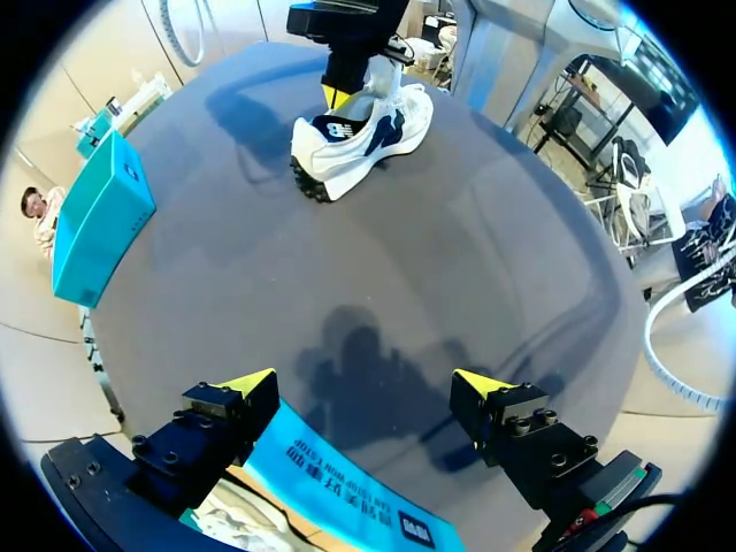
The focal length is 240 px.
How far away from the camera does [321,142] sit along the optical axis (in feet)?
0.80

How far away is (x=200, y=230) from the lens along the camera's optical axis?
1.067 ft

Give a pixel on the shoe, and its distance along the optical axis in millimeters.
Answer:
(362, 132), 264 millimeters

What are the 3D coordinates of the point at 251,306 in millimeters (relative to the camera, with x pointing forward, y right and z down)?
(296, -151, 33)

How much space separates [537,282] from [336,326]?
30.4 centimetres

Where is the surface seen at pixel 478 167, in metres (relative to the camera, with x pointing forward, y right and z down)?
(0.356, 0.196, -0.198)

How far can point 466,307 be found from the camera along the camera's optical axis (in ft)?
0.97

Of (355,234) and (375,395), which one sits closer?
(375,395)

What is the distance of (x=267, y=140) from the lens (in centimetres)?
37.2

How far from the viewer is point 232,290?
0.30 meters

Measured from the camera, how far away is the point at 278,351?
0.28 m

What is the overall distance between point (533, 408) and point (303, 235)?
1.035 feet

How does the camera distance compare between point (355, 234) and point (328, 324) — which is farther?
point (355, 234)

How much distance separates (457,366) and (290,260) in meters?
0.26

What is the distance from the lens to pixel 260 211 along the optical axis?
0.33 m

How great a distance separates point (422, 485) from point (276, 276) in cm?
34.9

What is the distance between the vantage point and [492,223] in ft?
1.08

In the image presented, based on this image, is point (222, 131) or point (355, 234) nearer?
point (355, 234)
